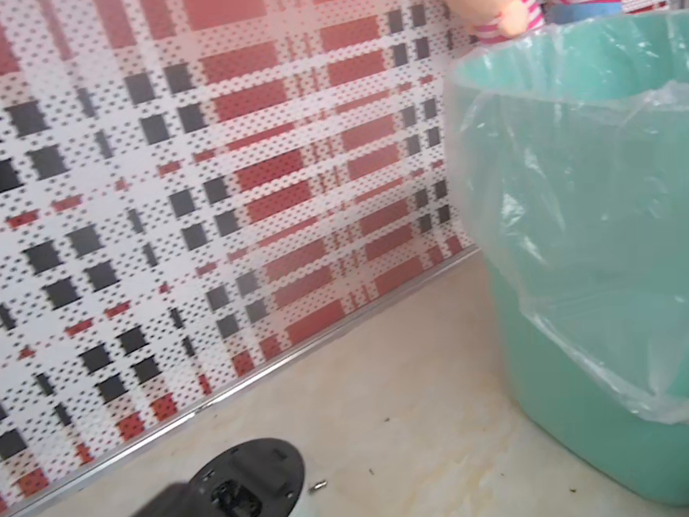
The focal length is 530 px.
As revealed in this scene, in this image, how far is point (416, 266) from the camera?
27.64 inches

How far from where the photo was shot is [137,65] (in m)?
0.48

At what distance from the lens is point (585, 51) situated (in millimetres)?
399

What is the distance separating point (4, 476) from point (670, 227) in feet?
1.86

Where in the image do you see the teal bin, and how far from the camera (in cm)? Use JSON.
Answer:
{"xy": [609, 443], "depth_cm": 33.9}

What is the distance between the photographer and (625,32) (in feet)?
1.27

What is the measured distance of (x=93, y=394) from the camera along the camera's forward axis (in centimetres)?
56.2

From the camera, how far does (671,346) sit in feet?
0.82

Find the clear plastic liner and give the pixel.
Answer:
(660, 197)

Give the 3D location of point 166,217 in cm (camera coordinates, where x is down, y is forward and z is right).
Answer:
(-3.8, 53.4, -15.4)

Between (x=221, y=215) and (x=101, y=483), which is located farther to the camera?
(x=221, y=215)

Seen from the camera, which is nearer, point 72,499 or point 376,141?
point 72,499

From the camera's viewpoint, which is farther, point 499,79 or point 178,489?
point 499,79

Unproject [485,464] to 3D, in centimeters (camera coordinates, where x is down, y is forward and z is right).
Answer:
(14.5, 40.7, 11.0)

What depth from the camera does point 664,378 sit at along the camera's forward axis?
25.9cm

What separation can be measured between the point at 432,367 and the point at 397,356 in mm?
43

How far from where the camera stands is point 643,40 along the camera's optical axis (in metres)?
0.38

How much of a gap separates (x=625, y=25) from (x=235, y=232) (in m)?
0.41

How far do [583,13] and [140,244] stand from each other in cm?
51.8
